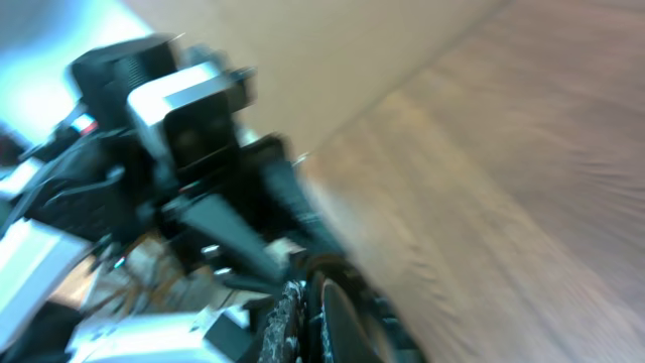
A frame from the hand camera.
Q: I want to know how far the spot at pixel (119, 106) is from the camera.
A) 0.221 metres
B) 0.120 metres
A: A
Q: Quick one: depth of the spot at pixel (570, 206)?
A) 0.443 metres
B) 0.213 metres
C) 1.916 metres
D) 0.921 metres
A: A
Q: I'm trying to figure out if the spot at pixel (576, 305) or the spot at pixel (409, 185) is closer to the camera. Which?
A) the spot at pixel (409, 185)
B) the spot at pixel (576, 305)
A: B
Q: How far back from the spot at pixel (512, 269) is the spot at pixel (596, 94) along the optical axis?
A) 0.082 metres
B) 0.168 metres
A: A
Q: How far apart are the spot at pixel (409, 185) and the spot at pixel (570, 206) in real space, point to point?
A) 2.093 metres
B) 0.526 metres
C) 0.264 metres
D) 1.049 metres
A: C
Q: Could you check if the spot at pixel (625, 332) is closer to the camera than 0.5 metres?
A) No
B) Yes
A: B
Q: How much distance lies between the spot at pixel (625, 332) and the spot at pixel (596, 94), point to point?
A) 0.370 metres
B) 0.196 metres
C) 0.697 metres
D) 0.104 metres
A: A
